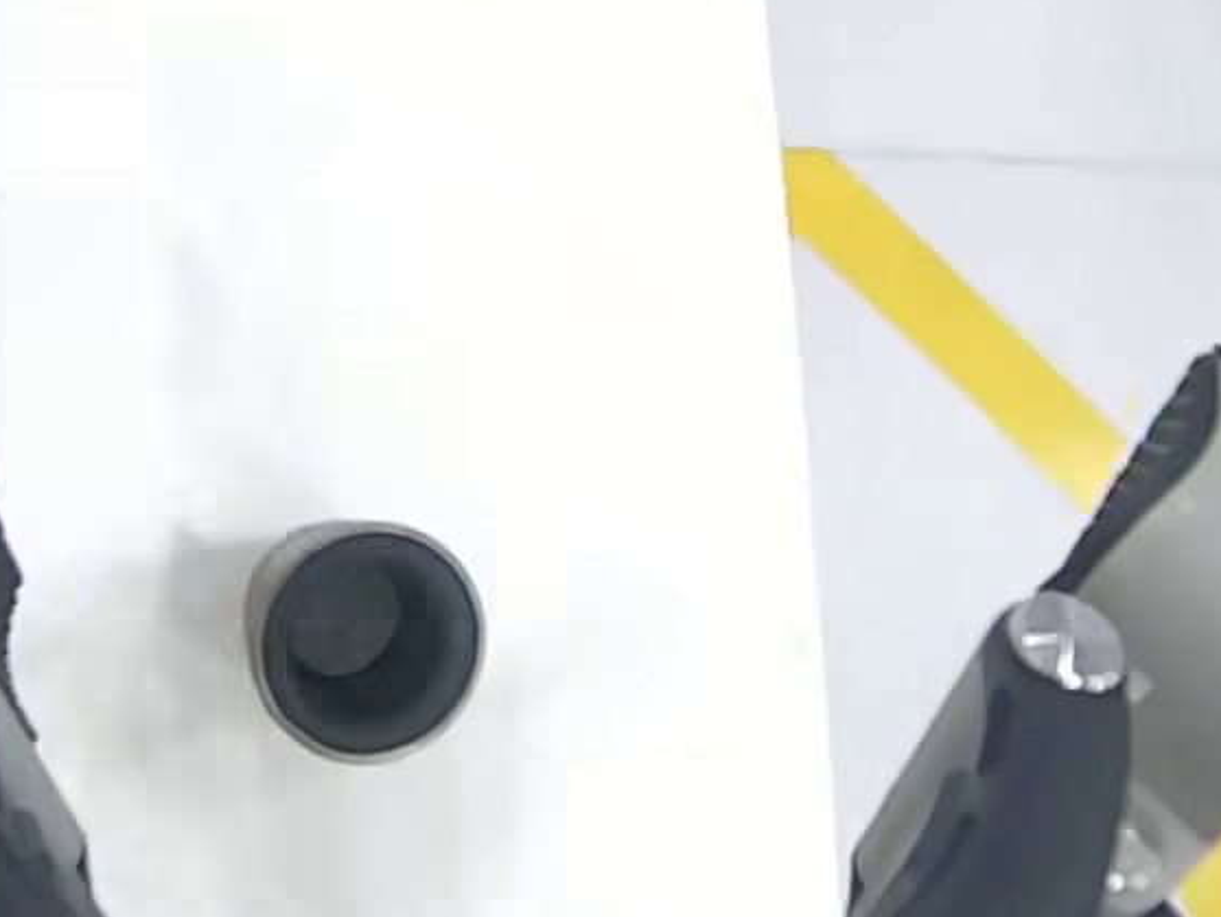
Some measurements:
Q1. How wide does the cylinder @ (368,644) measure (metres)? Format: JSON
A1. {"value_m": 0.051}

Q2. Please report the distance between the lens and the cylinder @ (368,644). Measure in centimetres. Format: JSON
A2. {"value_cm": 23.6}

